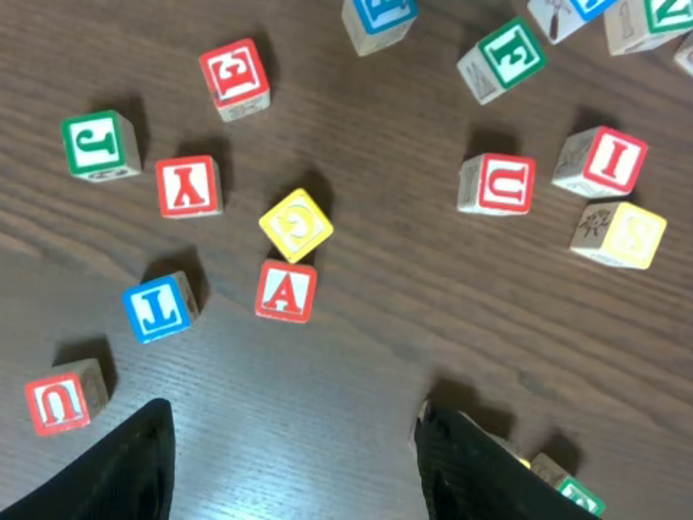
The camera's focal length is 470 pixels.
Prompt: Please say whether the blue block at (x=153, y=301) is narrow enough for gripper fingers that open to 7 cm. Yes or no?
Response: Yes

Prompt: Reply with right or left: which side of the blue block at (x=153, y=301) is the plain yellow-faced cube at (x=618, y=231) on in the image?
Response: right

